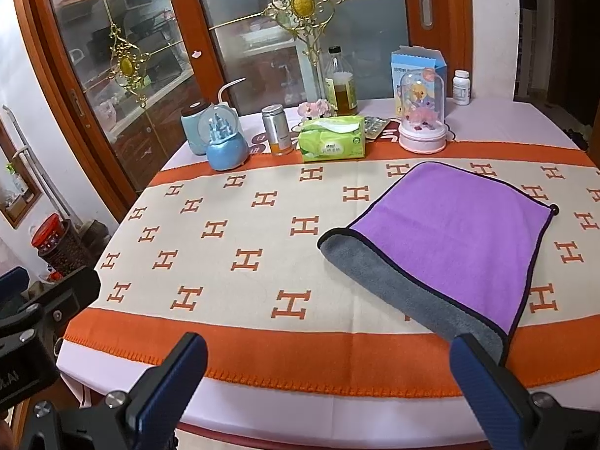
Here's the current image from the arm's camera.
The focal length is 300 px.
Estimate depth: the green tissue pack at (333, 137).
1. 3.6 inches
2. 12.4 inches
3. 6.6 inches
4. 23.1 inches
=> 4
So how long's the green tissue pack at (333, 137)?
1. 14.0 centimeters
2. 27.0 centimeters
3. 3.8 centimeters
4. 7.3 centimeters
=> 1
